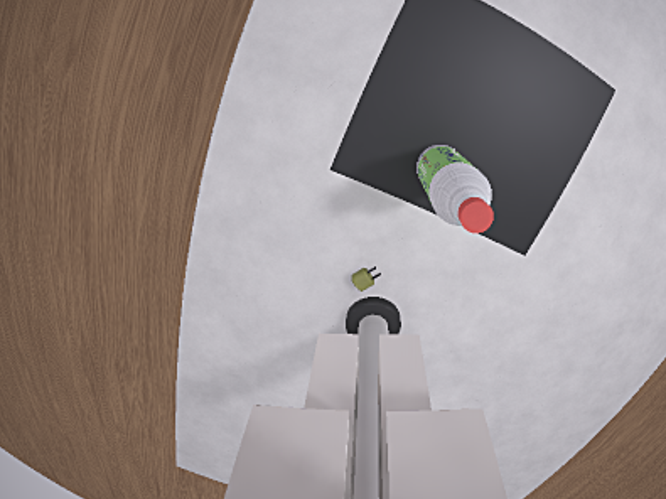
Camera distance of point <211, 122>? About 1191mm from the camera.
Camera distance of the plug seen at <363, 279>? About 548mm from the camera.
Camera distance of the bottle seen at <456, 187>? About 336mm from the camera.
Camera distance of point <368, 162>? About 498mm from the camera.
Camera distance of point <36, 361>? About 1900mm from the camera.
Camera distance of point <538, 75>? About 415mm from the camera.
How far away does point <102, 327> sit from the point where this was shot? Approximately 1659mm.
